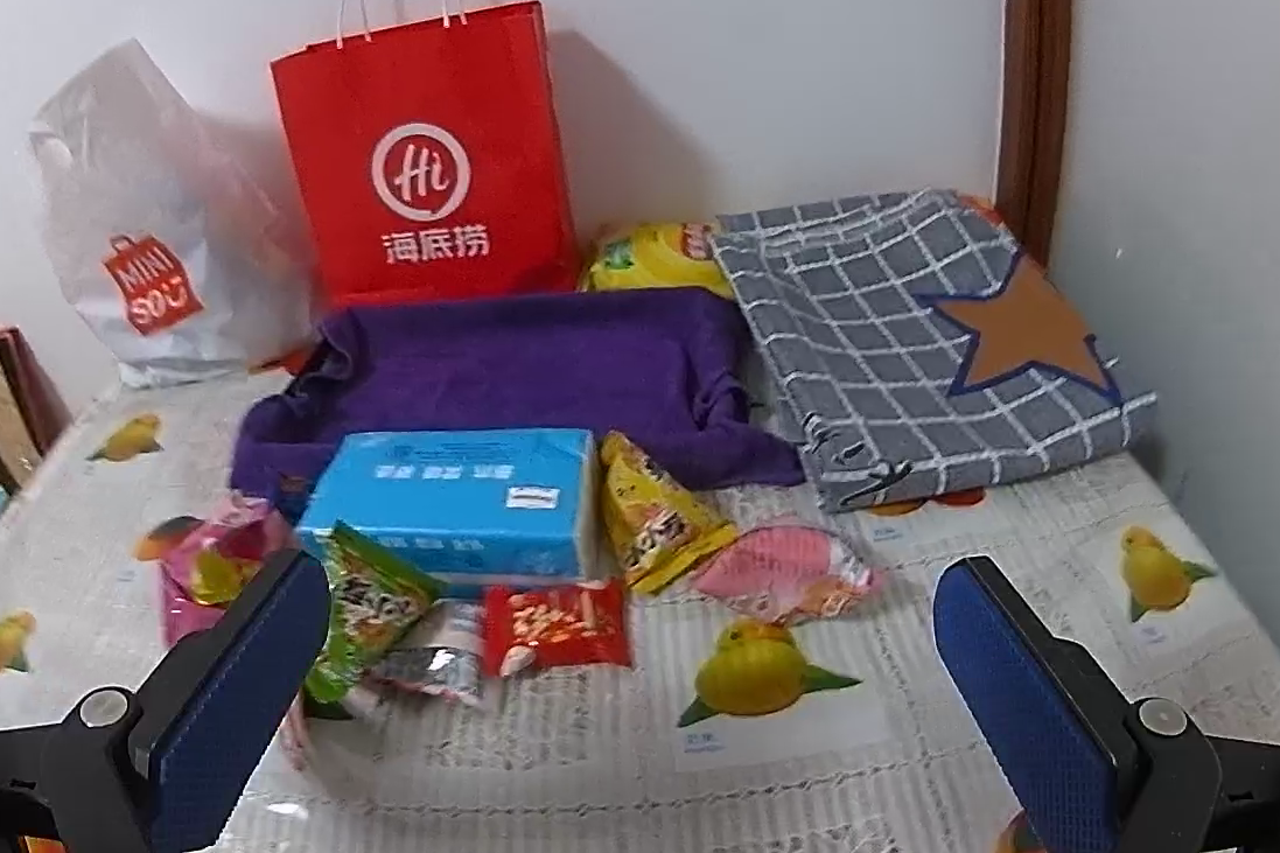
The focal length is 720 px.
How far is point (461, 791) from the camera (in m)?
0.267
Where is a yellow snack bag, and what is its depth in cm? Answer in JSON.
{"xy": [658, 524], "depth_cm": 37.4}
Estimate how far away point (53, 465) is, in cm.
49.4
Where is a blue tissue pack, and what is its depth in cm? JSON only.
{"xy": [476, 508], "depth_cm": 35.5}
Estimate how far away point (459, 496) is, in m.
0.362
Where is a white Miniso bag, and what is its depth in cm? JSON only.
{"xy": [179, 260], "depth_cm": 53.9}
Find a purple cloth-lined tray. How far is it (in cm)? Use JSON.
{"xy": [645, 365], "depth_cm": 55.3}
